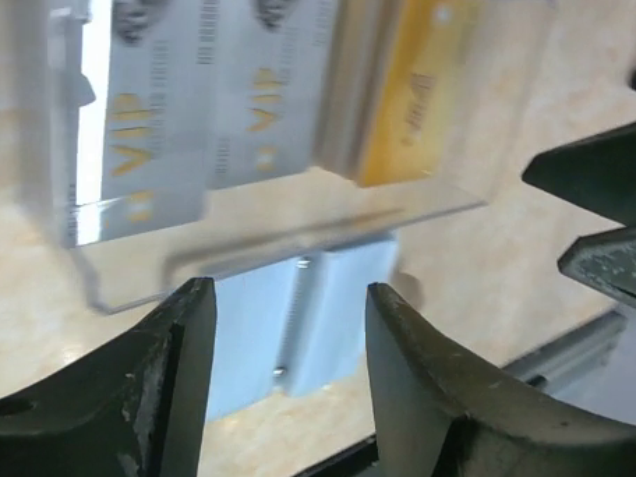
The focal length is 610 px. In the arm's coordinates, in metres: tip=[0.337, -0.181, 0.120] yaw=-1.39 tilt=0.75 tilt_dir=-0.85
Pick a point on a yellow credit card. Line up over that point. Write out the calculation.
Yellow credit card: pixel (417, 95)
Where the gripper would land: (145, 191)
Offset right in the picture ~ 0.127 m
Offset up in the picture ~ 0.010 m
Picture right, in the arm's axes = (cos(yaw), sin(yaw)) = (cos(-1.39), sin(-1.39)) = (0.180, -0.984)
Picture up, in the arm's axes = (-sin(yaw), cos(yaw)) = (0.984, 0.180)
Move = offset right * picture right + offset up * picture up = 0.127 * (0.180, -0.984) + 0.010 * (0.984, 0.180) = (0.033, -0.123) m
Target = tip + move = (0.337, -0.181) + (0.033, -0.123) = (0.370, -0.304) m
Length of the move = sqrt(0.033**2 + (-0.123)**2) = 0.127 m
Already lined up (within 0.02 m)? 0.127 >= 0.02, so no
